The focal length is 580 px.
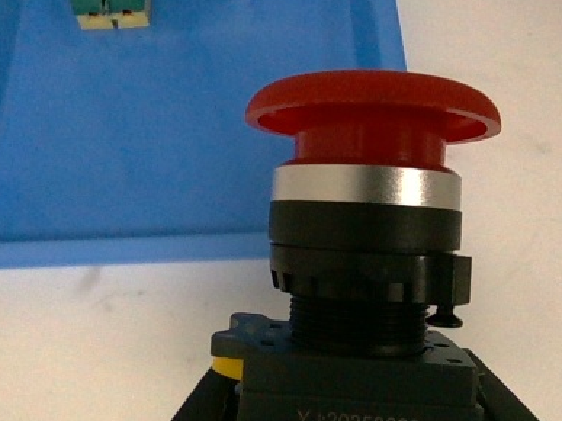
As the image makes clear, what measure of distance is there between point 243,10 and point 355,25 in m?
0.074

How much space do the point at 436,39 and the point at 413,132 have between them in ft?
1.054

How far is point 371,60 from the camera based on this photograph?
0.344 m

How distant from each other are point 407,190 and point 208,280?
240 millimetres

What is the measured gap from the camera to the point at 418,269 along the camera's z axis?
7.6 centimetres

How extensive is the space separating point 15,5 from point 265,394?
387 mm

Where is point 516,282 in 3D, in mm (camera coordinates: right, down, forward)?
(125, 38, 305)

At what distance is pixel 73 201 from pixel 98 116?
0.057 metres

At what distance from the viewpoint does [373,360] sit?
0.073 meters

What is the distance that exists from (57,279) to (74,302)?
1.7 cm

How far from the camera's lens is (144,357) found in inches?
11.43

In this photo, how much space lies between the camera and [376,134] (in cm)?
7.9

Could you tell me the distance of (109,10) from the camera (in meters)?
0.361

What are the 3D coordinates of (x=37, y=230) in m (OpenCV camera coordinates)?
(-0.135, 0.011, 0.321)

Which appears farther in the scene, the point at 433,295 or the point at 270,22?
the point at 270,22

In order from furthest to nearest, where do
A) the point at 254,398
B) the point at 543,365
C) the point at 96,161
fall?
1. the point at 96,161
2. the point at 543,365
3. the point at 254,398

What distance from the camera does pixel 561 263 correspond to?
0.310m

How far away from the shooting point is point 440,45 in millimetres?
372

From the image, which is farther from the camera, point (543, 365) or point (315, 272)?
point (543, 365)

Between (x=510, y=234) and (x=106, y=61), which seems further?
(x=106, y=61)

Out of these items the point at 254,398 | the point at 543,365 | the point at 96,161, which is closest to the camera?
the point at 254,398

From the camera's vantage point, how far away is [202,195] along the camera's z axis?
1.069 ft

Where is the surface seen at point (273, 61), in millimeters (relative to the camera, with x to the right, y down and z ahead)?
(-4, -93, 365)
